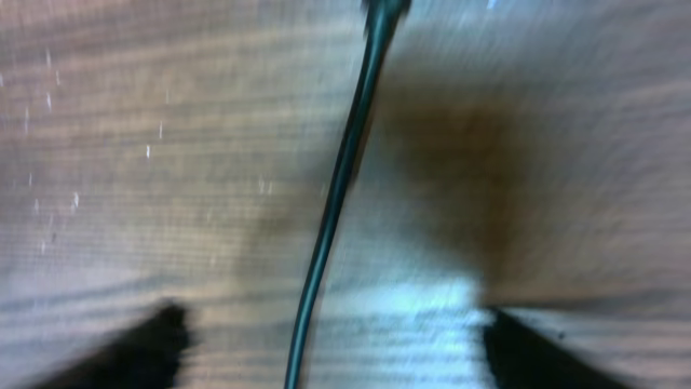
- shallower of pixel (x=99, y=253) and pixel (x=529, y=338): pixel (x=529, y=338)
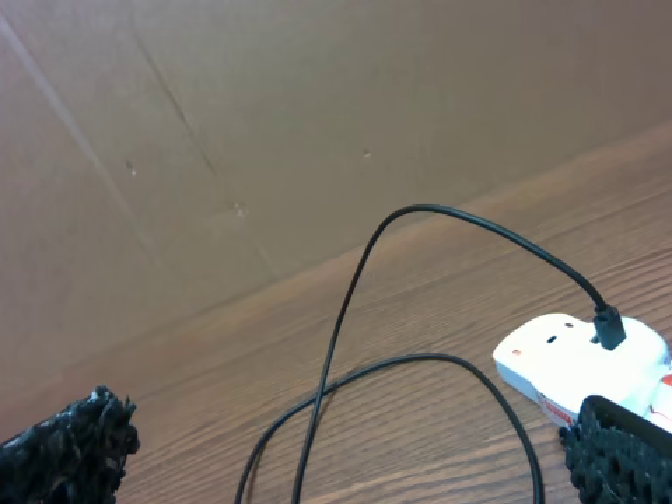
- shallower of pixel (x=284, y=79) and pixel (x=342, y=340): pixel (x=342, y=340)
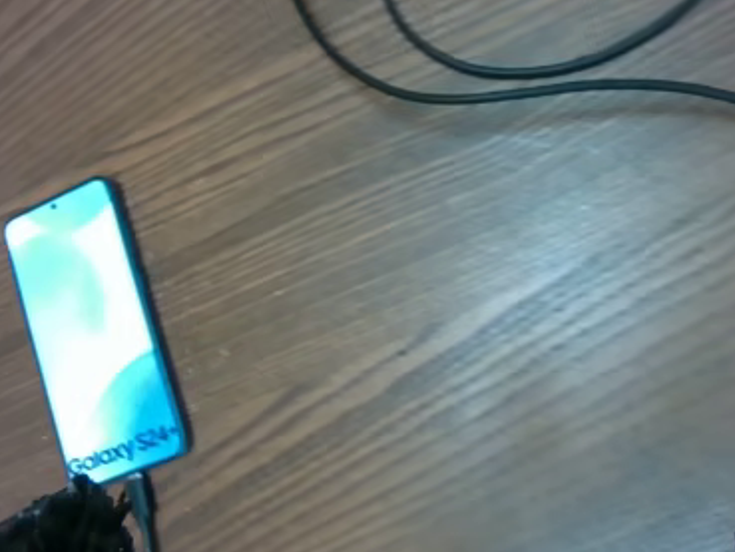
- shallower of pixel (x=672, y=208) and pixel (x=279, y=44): pixel (x=672, y=208)
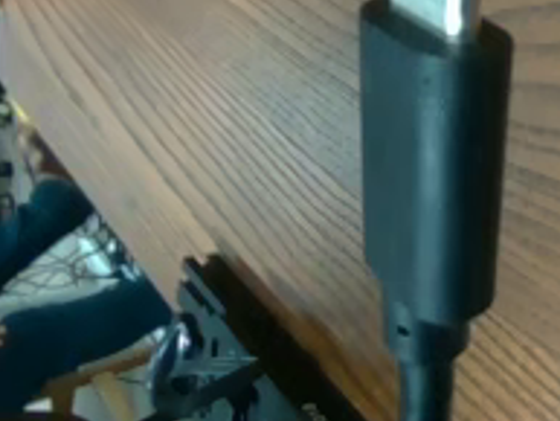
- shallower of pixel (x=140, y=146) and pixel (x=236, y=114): pixel (x=236, y=114)
